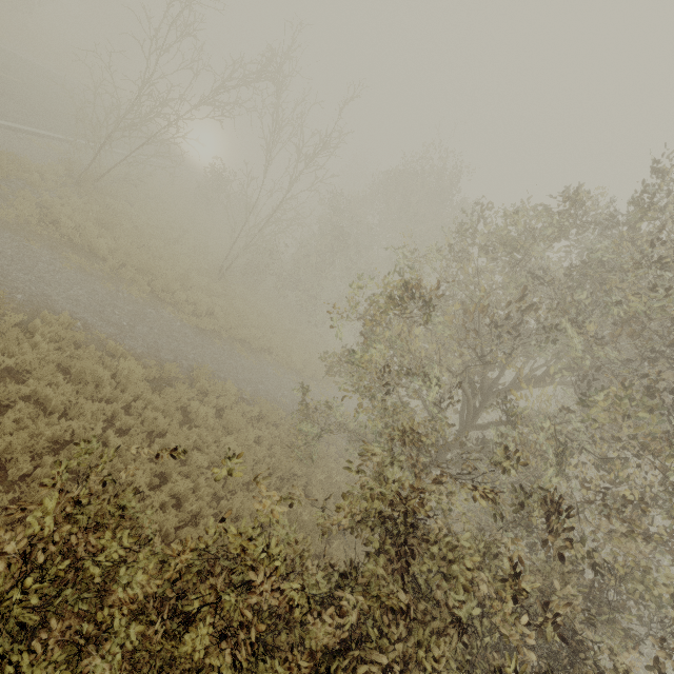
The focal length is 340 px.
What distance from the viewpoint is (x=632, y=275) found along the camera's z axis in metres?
4.93

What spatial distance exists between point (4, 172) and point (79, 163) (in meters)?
5.63

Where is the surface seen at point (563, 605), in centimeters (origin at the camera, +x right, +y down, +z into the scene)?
(261, 308, 388)

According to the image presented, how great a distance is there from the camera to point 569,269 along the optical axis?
263 inches

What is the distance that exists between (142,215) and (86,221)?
4.12 meters

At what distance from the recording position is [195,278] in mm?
15844

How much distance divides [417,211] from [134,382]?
18.0 metres

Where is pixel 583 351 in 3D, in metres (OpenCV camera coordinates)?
(4.28, 0.25, 5.84)

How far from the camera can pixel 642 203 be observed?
6.09 m

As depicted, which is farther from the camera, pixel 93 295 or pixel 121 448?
pixel 93 295

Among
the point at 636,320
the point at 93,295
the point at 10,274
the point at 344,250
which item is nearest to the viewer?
the point at 636,320

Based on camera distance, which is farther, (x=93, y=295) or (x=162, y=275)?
(x=162, y=275)

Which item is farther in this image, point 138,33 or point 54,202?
point 138,33

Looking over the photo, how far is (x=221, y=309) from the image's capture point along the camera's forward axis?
16219mm

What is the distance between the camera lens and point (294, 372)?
57.2 ft

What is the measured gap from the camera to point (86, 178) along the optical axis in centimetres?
1469

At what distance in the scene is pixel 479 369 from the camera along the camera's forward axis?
35.7ft

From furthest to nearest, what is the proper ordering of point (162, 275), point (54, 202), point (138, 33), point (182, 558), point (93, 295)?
point (138, 33), point (162, 275), point (54, 202), point (93, 295), point (182, 558)

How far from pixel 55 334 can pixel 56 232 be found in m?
5.12

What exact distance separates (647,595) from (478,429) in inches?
167

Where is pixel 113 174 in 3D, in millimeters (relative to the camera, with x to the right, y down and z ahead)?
(-11331, -8238, 17062)

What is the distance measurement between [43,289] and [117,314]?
1899 millimetres
